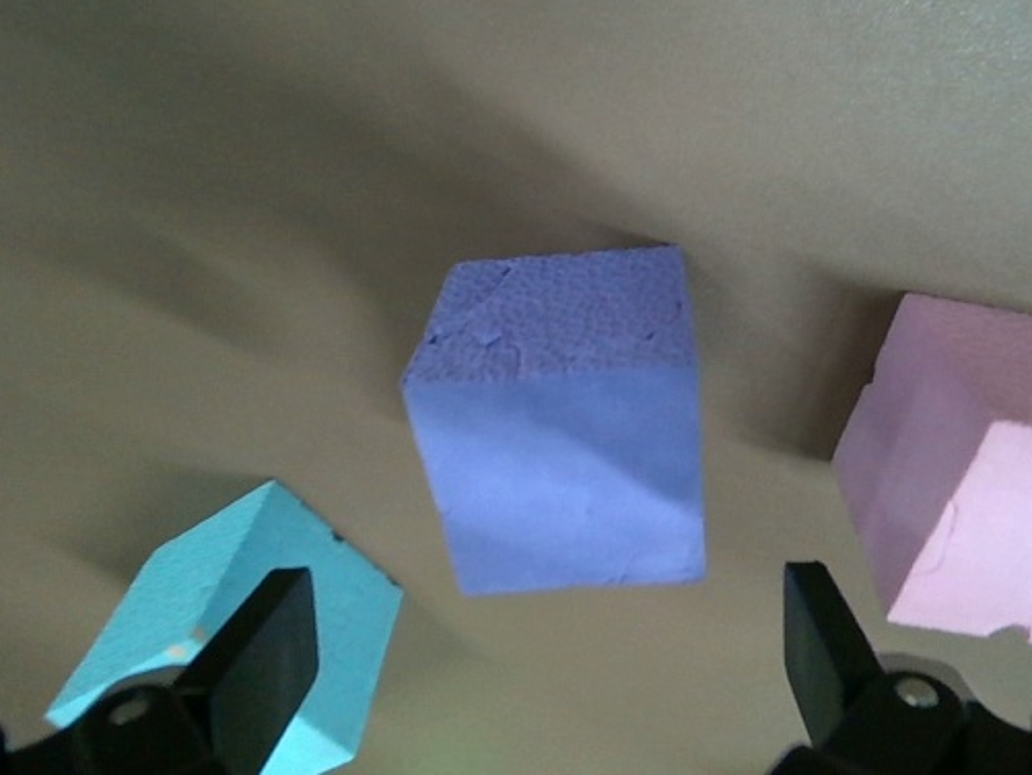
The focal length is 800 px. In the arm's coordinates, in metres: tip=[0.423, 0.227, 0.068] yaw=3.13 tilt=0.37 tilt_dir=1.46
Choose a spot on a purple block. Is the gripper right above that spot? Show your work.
Purple block: pixel (559, 427)
Going straight down, the gripper lands at: (556, 525)
Error right in the picture ≈ 0.002 m
Error up in the picture ≈ 0.027 m
Picture right, in the arm's axes = (cos(yaw), sin(yaw)) = (cos(3.13), sin(3.13)) = (-1.000, 0.012)
Picture up, in the arm's axes = (-sin(yaw), cos(yaw)) = (-0.012, -1.000)
Move = error right × picture right + error up × picture up = 0.002 × (-1.000, 0.012) + 0.027 × (-0.012, -1.000) = (-0.002, -0.027) m
Goal = tip + move = (0.423, 0.227) + (-0.002, -0.027) = (0.421, 0.200) m
Length of the move = √((-0.002)² + (-0.027)²) = 0.027 m
Lined up (within 0.02 m)? 0.027 ≥ 0.02, so no
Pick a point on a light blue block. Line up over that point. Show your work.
Light blue block: pixel (200, 586)
Going straight down, the gripper lands at: (556, 525)
Error right in the picture ≈ -0.101 m
Error up in the picture ≈ -0.044 m
Picture right, in the arm's axes = (cos(yaw), sin(yaw)) = (cos(3.13), sin(3.13)) = (-1.000, 0.012)
Picture up, in the arm's axes = (-sin(yaw), cos(yaw)) = (-0.012, -1.000)
Move = error right × picture right + error up × picture up = -0.101 × (-1.000, 0.012) + (-0.044) × (-0.012, -1.000) = (0.102, 0.043) m
Goal = tip + move = (0.423, 0.227) + (0.102, 0.043) = (0.525, 0.270) m
Length of the move = √(0.102² + 0.043²) = 0.111 m
Already lined up (within 0.02 m)? 0.111 ≥ 0.02, so no
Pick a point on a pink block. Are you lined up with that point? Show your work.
Pink block: pixel (1030, 489)
Going straight down, the gripper lands at: (556, 525)
Error right in the picture ≈ 0.102 m
Error up in the picture ≈ 0.011 m
Picture right, in the arm's axes = (cos(yaw), sin(yaw)) = (cos(3.13), sin(3.13)) = (-1.000, 0.012)
Picture up, in the arm's axes = (-sin(yaw), cos(yaw)) = (-0.012, -1.000)
Move = error right × picture right + error up × picture up = 0.102 × (-1.000, 0.012) + 0.011 × (-0.012, -1.000) = (-0.102, -0.010) m
Goal = tip + move = (0.423, 0.227) + (-0.102, -0.010) = (0.321, 0.217) m
Length of the move = √((-0.102)² + (-0.010)²) = 0.102 m
Lined up (within 0.02 m)? 0.102 ≥ 0.02, so no
